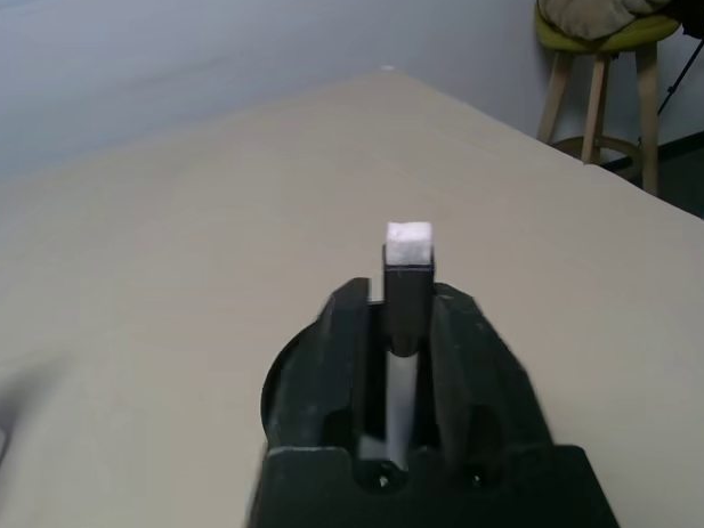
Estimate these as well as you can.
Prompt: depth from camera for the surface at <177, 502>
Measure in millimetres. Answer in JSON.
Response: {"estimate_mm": 266}

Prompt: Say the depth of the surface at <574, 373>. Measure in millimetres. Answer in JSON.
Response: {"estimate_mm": 283}

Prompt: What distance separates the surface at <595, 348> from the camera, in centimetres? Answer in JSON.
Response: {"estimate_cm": 29.5}

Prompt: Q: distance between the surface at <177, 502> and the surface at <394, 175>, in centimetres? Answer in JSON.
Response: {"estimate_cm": 41.4}

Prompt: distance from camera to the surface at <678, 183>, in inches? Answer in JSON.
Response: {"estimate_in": 71.7}

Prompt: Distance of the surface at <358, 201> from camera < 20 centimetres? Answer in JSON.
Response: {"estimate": false}

